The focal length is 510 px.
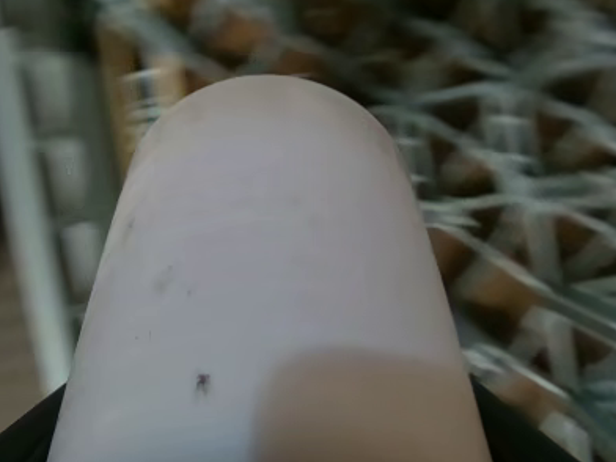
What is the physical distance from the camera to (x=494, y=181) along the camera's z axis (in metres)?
0.258

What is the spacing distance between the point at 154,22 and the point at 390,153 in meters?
0.219

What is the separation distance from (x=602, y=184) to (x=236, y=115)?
0.219 m

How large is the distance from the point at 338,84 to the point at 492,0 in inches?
3.21

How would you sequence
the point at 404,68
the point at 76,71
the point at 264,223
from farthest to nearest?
the point at 404,68, the point at 76,71, the point at 264,223

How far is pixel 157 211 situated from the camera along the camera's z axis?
0.269 ft

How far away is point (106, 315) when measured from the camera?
0.245 feet

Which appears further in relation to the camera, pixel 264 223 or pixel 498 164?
pixel 498 164

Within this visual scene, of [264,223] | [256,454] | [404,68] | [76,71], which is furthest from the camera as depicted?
[404,68]

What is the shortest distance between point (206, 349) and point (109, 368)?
15 mm

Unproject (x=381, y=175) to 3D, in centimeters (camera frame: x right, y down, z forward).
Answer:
(1.3, -1.0, 9.5)

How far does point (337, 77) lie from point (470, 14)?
7.0 cm

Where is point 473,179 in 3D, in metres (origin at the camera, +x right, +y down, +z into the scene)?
(0.080, -0.025, 0.259)

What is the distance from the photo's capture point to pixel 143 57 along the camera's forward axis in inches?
10.81

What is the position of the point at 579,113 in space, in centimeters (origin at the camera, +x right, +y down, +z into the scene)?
(12.8, -5.6, 25.5)

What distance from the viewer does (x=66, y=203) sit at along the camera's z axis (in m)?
0.215

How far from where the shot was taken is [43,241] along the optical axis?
0.195 meters

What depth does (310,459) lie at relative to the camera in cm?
5.6

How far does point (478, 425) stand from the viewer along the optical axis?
2.97 inches

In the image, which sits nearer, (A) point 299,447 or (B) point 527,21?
(A) point 299,447

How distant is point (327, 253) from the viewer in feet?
0.245

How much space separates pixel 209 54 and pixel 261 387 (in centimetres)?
24.8
